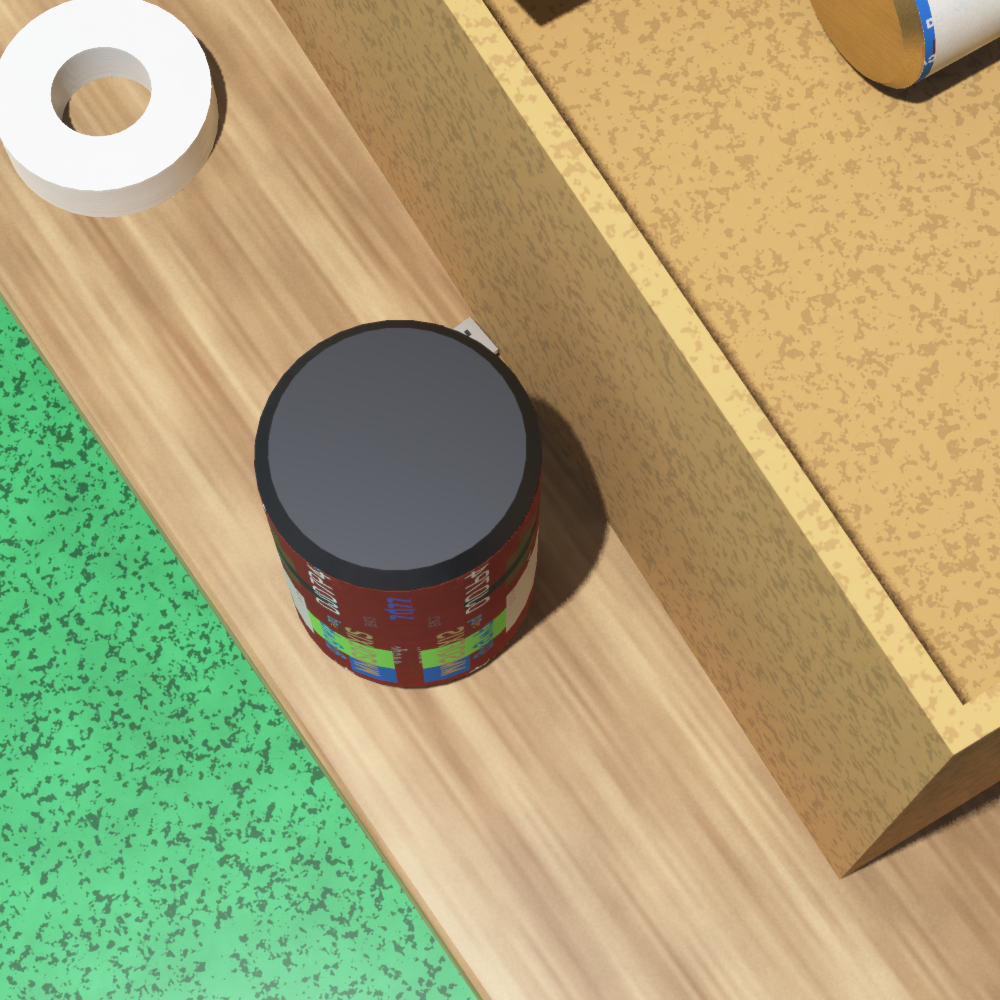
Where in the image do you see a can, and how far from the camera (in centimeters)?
(403,499), 56.1 centimeters

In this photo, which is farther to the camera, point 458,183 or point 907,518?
point 907,518

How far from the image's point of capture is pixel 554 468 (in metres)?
0.681

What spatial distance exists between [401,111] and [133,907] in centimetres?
86.4

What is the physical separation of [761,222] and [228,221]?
0.557 ft

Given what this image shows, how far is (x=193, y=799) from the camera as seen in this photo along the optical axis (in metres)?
1.419

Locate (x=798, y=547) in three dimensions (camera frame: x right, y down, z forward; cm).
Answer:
(6.8, 1.1, 50.5)

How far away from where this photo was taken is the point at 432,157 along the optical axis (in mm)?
637

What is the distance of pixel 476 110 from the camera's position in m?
0.565

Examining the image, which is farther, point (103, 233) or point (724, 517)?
point (103, 233)

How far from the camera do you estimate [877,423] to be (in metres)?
0.682

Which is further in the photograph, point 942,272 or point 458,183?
point 942,272

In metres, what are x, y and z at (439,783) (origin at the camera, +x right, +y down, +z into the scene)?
(-0.018, 0.083, 0.649)

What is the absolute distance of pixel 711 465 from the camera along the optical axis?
536 mm

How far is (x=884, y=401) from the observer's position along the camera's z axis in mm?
685

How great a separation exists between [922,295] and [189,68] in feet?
0.795

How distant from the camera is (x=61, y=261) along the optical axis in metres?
0.703

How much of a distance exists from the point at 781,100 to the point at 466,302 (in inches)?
4.87
